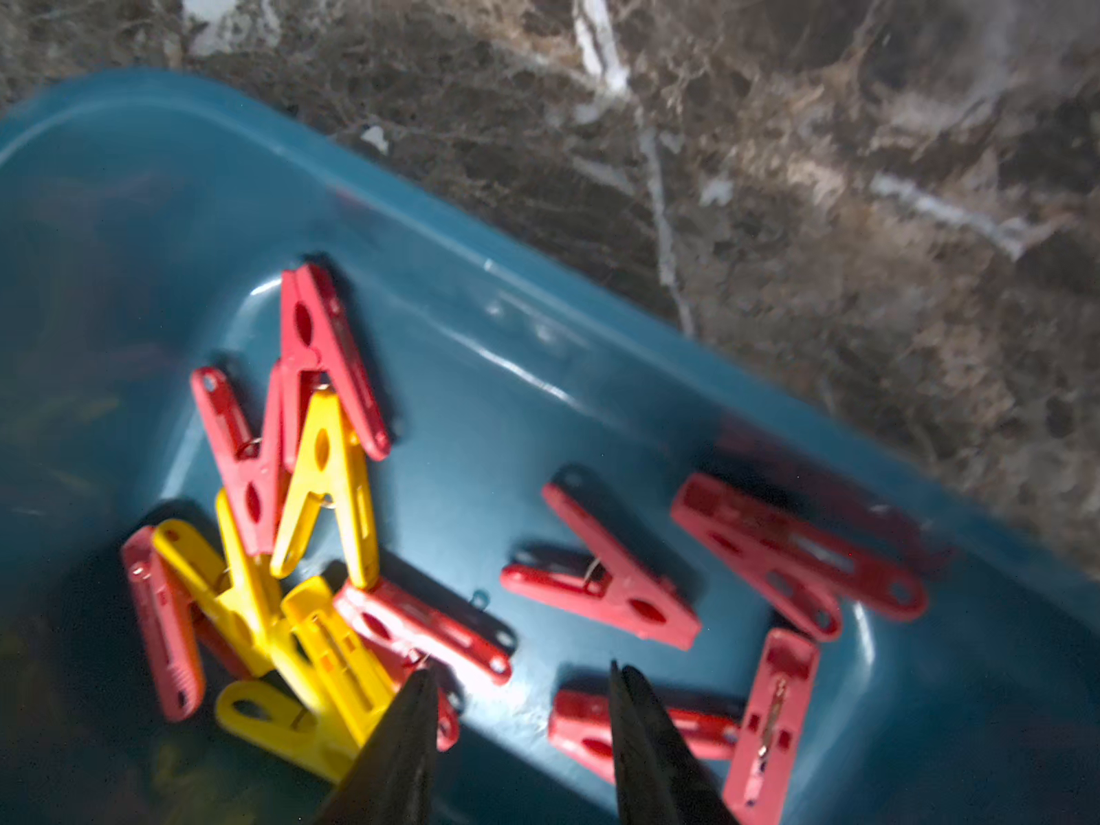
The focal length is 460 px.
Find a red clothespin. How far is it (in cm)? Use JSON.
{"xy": [800, 565], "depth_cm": 11.3}
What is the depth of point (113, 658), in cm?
14.4
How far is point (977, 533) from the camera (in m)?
0.07
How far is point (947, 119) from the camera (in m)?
0.12
